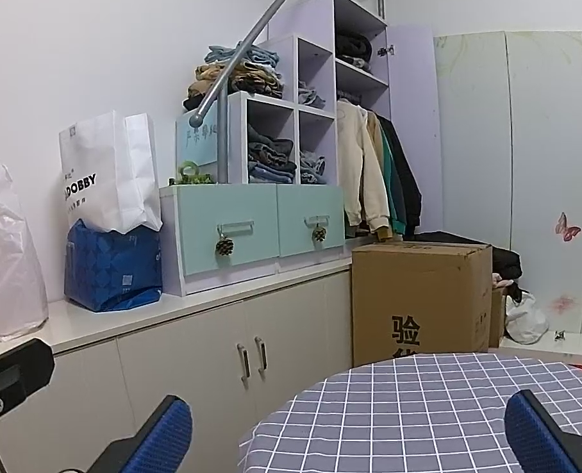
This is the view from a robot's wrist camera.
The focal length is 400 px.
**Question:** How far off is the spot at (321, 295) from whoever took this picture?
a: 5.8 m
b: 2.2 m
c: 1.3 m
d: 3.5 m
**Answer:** c: 1.3 m

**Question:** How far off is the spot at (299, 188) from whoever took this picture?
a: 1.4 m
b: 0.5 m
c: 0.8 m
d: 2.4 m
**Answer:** a: 1.4 m

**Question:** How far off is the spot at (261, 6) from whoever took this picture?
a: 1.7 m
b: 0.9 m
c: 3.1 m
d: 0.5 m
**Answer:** a: 1.7 m

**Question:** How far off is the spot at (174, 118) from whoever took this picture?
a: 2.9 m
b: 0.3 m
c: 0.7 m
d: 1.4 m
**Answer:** d: 1.4 m

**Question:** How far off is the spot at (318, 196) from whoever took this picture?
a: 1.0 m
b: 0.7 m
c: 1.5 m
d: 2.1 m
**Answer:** c: 1.5 m

